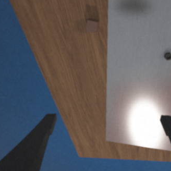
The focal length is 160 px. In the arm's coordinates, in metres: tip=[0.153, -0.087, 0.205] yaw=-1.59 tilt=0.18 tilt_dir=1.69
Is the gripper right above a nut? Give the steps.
Nut: at (168, 58)
Spot straight below the gripper: (125, 29)
Offset right in the picture ≈ 0.108 m
Offset up in the picture ≈ -0.060 m
Picture right, in the arm's axes = (cos(yaw), sin(yaw)) = (cos(-1.59), sin(-1.59)) = (-0.019, -1.000)
Picture up, in the arm's axes = (-sin(yaw), cos(yaw)) = (1.000, -0.019)
Move = offset right * picture right + offset up * picture up = 0.108 * (-0.019, -1.000) + (-0.060) * (1.000, -0.019) = (-0.062, -0.107) m
Target = tip + move = (0.153, -0.087) + (-0.062, -0.107) = (0.091, -0.194) m
Length of the move = sqrt((-0.062)^2 + (-0.107)^2) = 0.124 m
Lined up (within 0.02 m)? 0.124 >= 0.02, so no
